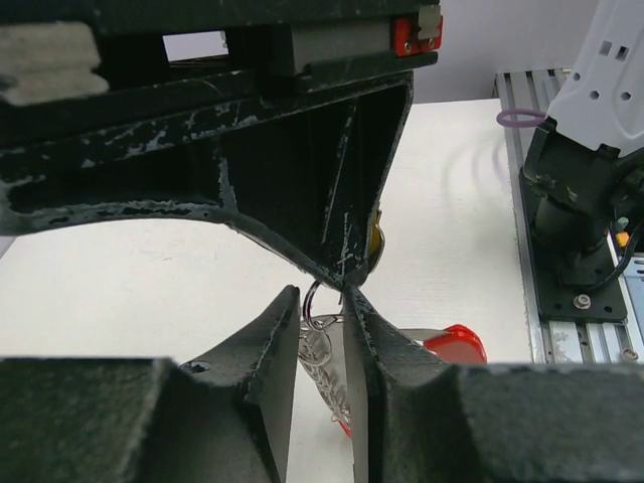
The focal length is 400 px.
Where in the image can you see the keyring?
[320, 347]

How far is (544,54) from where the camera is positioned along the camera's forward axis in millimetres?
561

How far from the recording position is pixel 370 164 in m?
0.126

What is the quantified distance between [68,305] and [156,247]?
12.7 cm

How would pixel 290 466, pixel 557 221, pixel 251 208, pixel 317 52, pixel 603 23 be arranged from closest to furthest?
1. pixel 317 52
2. pixel 251 208
3. pixel 603 23
4. pixel 290 466
5. pixel 557 221

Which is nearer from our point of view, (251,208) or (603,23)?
(251,208)

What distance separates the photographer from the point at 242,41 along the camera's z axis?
0.076 meters

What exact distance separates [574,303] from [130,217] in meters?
0.394

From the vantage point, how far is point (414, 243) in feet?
1.442

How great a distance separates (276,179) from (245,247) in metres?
0.392

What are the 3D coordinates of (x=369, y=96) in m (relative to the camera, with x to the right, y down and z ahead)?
(0.014, -0.043, 0.113)

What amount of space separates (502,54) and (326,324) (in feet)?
1.844

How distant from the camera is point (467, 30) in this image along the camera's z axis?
55.2cm

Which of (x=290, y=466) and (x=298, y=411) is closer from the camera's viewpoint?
(x=290, y=466)

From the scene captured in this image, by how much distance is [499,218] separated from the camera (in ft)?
1.426

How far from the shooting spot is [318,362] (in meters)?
0.203

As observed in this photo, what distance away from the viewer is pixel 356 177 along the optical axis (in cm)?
12.8

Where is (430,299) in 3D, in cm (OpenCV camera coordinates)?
(10.8, 5.4, 39.5)
